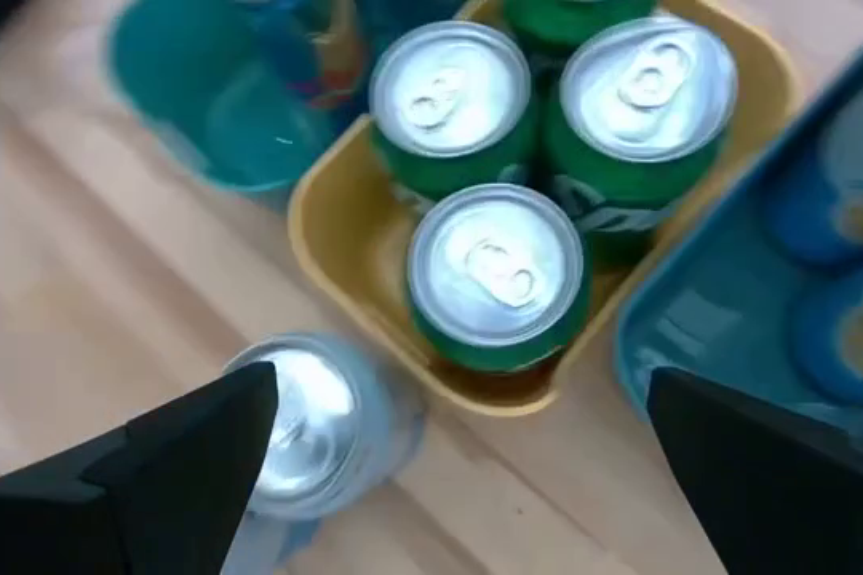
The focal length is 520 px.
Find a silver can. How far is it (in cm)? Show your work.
Pixel: (347, 428)
Edges: (316, 334), (343, 504)
Size in pixels = sqrt((343 - 316)^2 + (504 - 334)^2) = 172 px
Real size ≈ 5.5 cm
Distance from the camera = focal length * real size / size in pixels = 520 * 5.5 / 172 = 16.6 cm
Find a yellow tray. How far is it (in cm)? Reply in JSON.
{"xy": [352, 226], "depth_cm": 26.3}
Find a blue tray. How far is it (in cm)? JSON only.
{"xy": [703, 317], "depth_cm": 26.5}
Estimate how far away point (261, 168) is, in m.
0.325
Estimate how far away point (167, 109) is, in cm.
29.8
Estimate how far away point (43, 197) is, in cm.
35.0
